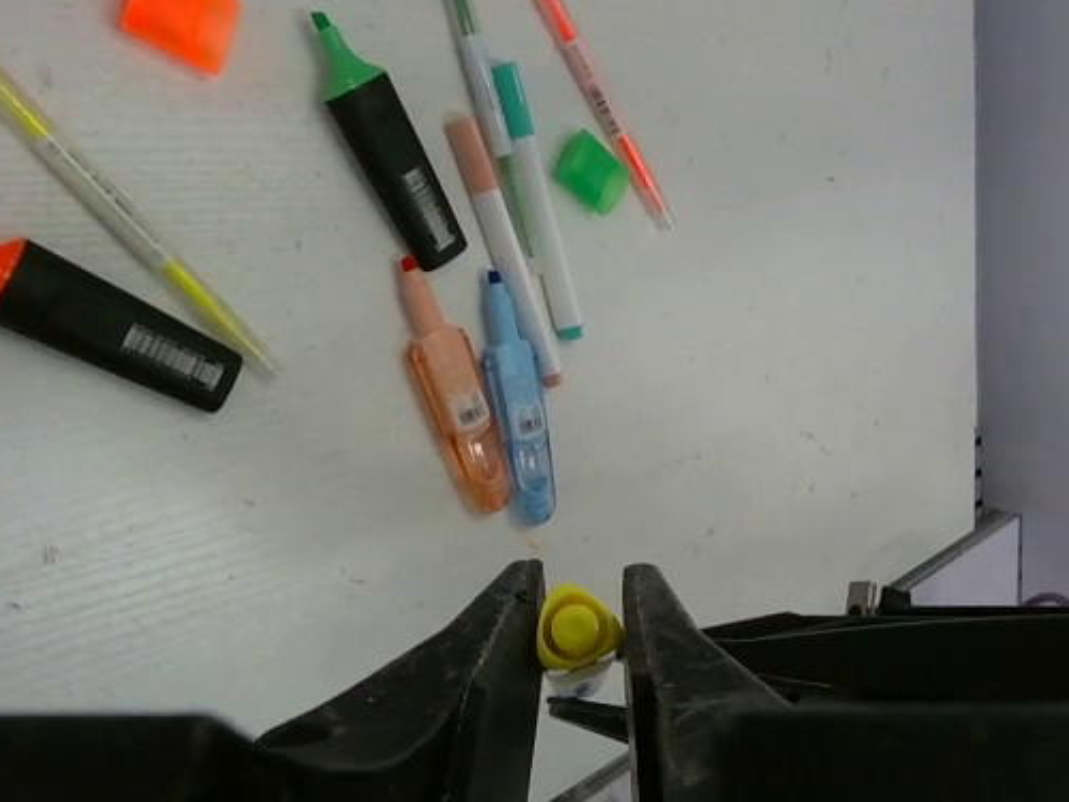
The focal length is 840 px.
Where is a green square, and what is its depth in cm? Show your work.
Location: (589, 172)
Opposite edges: (562, 145), (618, 201)
Span in the image = sqrt((618 - 562)^2 + (201 - 145)^2) = 79 px
Actual span ≈ 3.6 cm
Distance = focal length * actual span / span in the image = 840 * 3.6 / 79 = 38.3 cm
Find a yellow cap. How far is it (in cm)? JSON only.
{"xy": [580, 629], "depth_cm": 12.9}
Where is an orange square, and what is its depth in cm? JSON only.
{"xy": [182, 11], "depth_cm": 27.0}
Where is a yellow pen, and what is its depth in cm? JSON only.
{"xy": [105, 202], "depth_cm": 26.8}
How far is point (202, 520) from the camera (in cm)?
30.8
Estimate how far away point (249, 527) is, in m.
0.320
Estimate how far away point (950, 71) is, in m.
0.600
